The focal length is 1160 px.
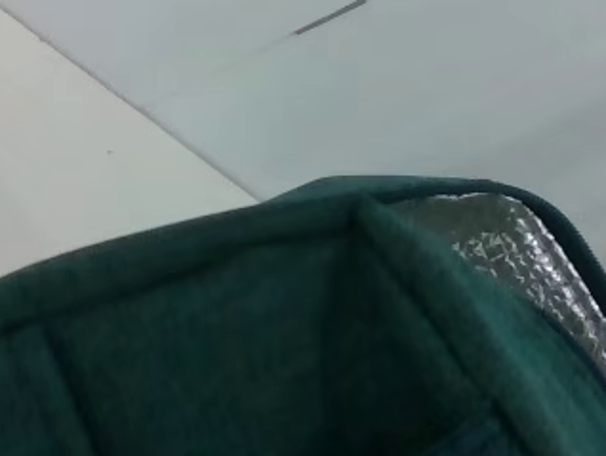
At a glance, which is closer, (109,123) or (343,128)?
(109,123)

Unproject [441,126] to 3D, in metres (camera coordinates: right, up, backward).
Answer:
(0.100, 0.073, -0.847)

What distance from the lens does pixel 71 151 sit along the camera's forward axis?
0.56 metres

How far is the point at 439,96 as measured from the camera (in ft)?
2.61

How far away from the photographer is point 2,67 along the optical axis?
0.52 metres

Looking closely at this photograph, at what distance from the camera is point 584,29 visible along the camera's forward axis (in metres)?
0.77

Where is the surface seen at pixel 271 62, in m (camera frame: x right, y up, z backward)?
(-0.018, 0.095, -0.670)

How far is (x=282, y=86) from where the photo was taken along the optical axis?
705 mm

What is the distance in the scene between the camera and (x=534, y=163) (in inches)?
38.85

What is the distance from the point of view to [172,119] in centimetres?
69.8

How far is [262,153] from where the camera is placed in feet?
2.59

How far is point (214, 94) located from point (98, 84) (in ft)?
0.27

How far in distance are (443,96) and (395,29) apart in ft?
0.41

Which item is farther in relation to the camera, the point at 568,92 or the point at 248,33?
the point at 568,92

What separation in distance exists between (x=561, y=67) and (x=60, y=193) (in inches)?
16.50

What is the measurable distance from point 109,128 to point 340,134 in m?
0.22

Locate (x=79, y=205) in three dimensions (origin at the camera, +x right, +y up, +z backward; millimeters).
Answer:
(-104, 11, -541)

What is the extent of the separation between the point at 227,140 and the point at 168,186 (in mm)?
87

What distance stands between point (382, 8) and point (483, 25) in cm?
8.8

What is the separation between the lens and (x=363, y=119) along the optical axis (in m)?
0.79
